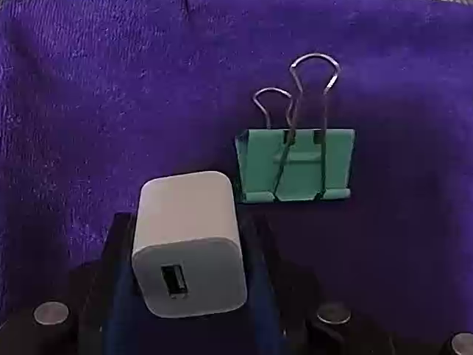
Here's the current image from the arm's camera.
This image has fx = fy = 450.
Should a gripper that must stay clear of the green binder clip avoid moving left from the white charger, as seen by the camera?
Answer:
no
A tool is carried from the white charger straight over to the green binder clip. Does it head left or right in the picture?
Answer:
right
If a second camera were placed far out along the first camera's view direction, facing back at it, which object would it see as closer, the white charger or the green binder clip?
Answer:
the green binder clip
